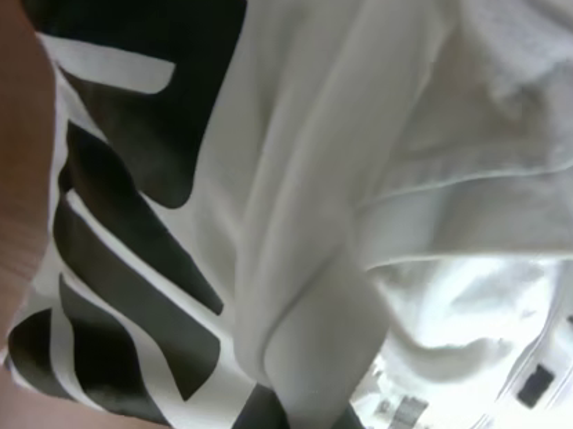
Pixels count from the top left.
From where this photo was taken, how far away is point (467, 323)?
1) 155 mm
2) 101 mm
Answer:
1
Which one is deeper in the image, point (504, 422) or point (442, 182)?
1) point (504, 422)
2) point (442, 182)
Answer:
1
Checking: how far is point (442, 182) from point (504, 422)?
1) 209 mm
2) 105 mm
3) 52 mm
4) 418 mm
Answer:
2
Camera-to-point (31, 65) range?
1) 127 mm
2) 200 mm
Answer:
2
